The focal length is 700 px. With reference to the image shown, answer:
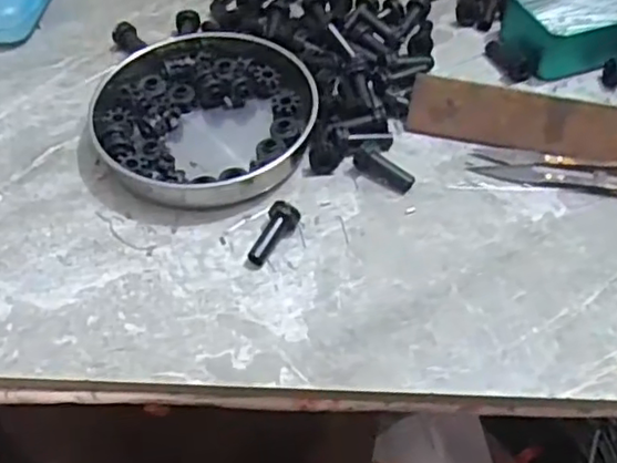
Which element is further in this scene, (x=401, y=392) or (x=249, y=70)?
(x=249, y=70)

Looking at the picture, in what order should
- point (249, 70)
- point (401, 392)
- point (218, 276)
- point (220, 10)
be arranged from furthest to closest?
point (220, 10), point (249, 70), point (218, 276), point (401, 392)

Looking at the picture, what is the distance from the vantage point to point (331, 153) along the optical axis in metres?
0.43

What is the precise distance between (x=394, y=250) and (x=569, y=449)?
0.86 meters

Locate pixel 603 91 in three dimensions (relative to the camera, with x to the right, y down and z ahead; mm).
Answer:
(201, -96, 488)

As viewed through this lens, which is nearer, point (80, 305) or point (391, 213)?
point (80, 305)

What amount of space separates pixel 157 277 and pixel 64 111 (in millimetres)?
164

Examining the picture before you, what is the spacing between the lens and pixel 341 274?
0.39 meters

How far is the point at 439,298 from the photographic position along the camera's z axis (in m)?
0.38

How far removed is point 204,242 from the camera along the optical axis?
0.40 metres

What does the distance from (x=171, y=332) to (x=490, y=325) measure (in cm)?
16.5

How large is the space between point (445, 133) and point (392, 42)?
95mm

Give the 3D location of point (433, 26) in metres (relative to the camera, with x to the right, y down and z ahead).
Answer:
(0.095, -0.156, 0.537)

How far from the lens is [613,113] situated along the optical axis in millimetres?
439

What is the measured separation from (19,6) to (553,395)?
1.522ft

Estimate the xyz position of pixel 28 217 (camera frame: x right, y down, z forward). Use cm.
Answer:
(-16.9, -0.8, 41.3)

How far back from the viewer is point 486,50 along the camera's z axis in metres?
0.51

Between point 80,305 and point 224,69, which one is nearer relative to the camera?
point 80,305

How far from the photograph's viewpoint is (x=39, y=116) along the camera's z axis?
1.545 ft

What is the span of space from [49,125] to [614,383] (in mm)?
374

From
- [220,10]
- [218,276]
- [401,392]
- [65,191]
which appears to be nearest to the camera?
[401,392]

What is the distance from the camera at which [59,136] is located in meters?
0.46

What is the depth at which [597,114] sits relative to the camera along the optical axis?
0.44 meters
